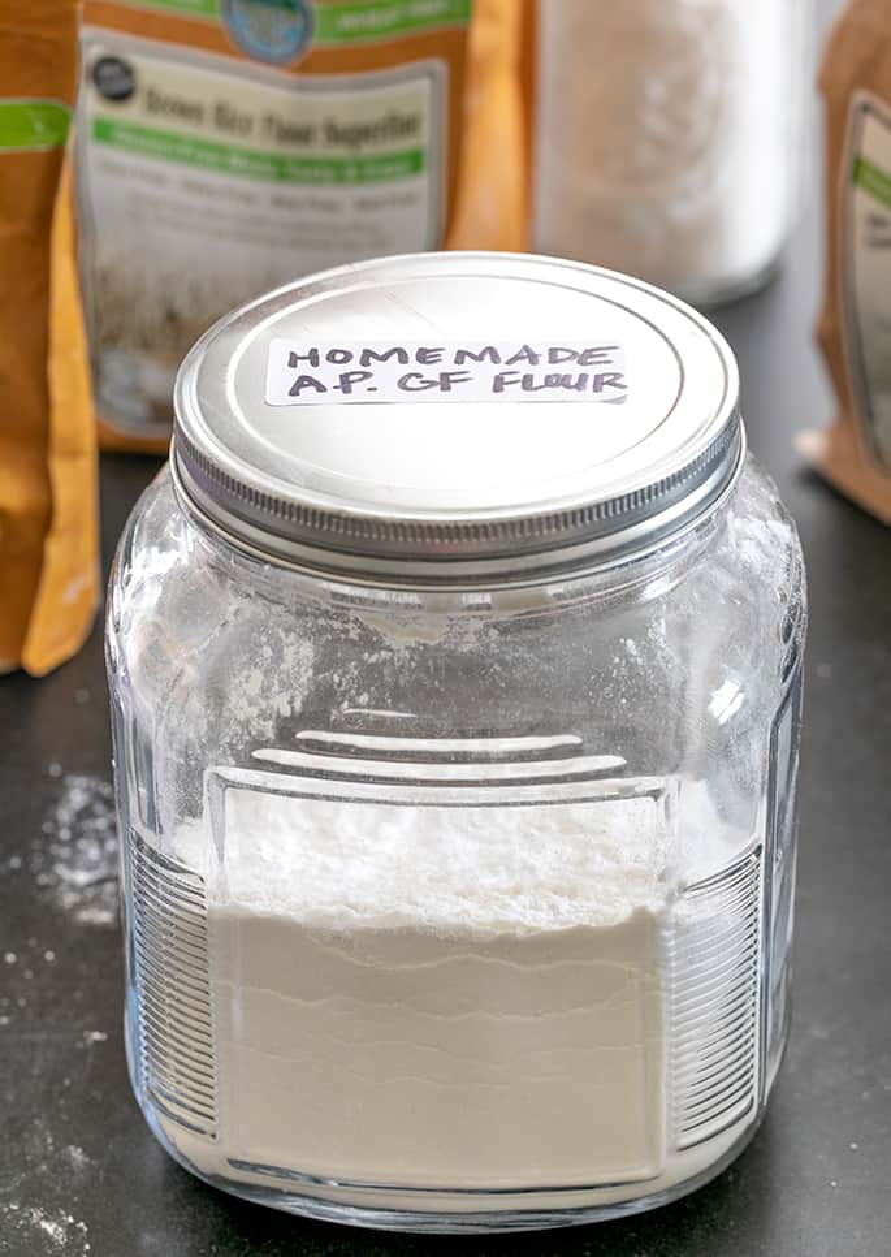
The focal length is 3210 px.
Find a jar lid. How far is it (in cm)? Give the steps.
Location: (457, 420)
Edge pixels: (176, 428), (738, 413)
Size in the image = sqrt((738 - 176)^2 + (428 - 413)^2) = 562 px
Actual size ≈ 11.6 cm
Depth = focal length * actual size / size in the image = 3210 * 11.6 / 562 = 66.3 cm
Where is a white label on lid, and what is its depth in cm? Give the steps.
Location: (445, 372)
Edge pixels: (268, 372), (625, 372)
Size in the image = 625 - 268 = 357 px
Actual size ≈ 7.5 cm
Depth = focal length * actual size / size in the image = 3210 * 7.5 / 357 = 67.4 cm
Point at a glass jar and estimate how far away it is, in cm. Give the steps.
Location: (459, 754)
Edge pixels: (444, 1230), (467, 254)
Size in the image = sqrt((467 - 444)^2 + (1230 - 254)^2) = 976 px
Actual size ≈ 20.3 cm
Depth = focal length * actual size / size in the image = 3210 * 20.3 / 976 = 66.8 cm
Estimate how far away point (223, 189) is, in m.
0.92
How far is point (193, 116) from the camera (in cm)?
91.4
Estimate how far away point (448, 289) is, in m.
0.71
